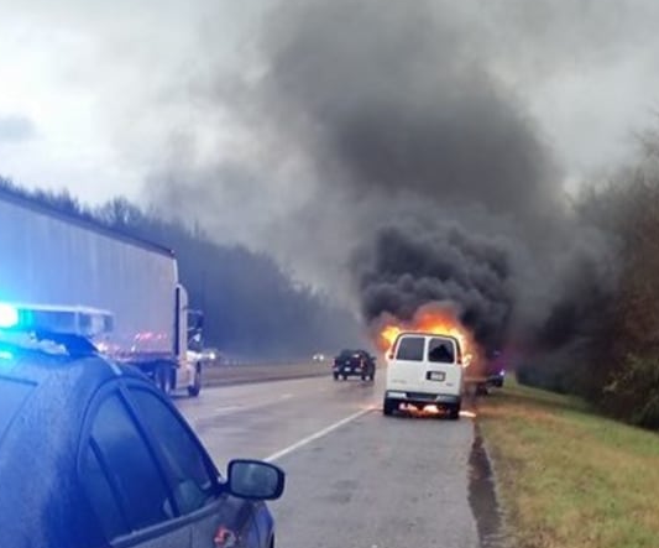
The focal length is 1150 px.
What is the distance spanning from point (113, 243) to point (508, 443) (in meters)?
8.23

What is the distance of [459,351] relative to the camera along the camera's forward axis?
25920 millimetres

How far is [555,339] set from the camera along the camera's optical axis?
150ft

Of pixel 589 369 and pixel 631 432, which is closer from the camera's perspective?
pixel 631 432

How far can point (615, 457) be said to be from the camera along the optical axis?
17.4 meters

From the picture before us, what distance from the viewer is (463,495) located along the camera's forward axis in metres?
12.3

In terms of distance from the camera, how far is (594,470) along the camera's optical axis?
47.7 feet

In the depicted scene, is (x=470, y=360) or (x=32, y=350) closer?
(x=32, y=350)

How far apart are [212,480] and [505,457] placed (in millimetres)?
13139

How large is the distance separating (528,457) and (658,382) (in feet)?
59.1

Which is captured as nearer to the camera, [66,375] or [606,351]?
[66,375]

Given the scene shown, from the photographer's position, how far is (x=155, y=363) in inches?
997

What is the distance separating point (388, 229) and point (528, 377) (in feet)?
36.7

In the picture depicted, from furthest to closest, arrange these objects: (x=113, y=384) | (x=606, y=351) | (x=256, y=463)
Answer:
1. (x=606, y=351)
2. (x=256, y=463)
3. (x=113, y=384)

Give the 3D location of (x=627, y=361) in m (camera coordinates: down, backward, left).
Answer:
(2.63, -34.91, -8.94)

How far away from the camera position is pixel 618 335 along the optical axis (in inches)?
1529

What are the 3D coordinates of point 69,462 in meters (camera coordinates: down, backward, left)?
(0.42, -2.55, 0.58)

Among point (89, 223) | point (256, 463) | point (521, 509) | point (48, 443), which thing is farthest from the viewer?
point (89, 223)

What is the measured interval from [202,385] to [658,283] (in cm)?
1462

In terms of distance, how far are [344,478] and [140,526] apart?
10.4 meters

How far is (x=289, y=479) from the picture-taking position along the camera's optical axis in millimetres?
12791

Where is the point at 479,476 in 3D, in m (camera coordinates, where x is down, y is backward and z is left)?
(2.48, -14.22, -1.83)

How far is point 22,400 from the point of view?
2596 millimetres
